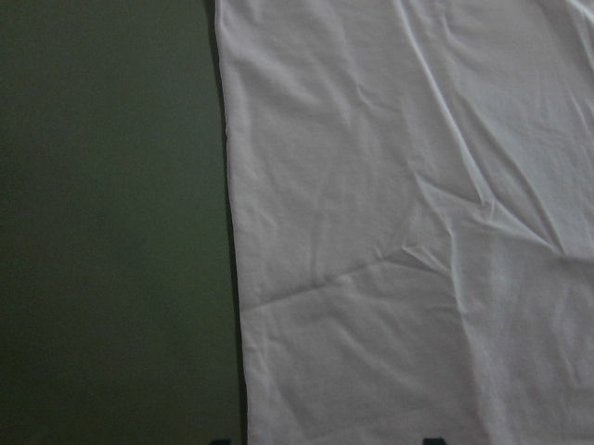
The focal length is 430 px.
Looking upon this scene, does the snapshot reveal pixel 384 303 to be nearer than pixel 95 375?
No

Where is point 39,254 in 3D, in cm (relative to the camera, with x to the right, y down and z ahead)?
(-10.4, 1.2, 17.3)

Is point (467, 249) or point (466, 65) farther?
point (466, 65)

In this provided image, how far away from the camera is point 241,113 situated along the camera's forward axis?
20.5 cm

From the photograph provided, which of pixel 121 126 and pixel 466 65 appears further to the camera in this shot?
pixel 466 65

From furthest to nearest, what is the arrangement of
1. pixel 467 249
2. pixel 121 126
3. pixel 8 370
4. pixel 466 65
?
pixel 466 65 > pixel 467 249 > pixel 121 126 > pixel 8 370

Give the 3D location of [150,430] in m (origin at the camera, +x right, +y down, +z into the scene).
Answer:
(-0.058, 0.081, 0.170)

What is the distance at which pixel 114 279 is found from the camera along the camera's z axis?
0.178 metres

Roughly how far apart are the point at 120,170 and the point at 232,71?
0.234 ft

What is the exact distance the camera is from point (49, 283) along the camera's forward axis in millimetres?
172

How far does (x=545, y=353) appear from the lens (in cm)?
21.8

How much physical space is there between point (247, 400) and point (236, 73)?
150 mm

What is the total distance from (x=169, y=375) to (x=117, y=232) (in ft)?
0.208

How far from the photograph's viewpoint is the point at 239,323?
0.611ft

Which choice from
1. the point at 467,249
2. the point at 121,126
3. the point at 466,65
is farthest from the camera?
the point at 466,65

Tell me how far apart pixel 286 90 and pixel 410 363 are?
144 millimetres

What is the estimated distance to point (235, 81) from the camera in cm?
20.8

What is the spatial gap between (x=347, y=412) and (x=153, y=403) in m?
0.082

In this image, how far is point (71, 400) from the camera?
0.165 metres

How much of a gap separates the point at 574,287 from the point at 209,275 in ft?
0.627

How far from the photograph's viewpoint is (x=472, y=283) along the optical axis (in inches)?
8.52

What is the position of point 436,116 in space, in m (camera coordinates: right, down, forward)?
(0.074, -0.058, 0.231)

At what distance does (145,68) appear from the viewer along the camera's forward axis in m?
0.200
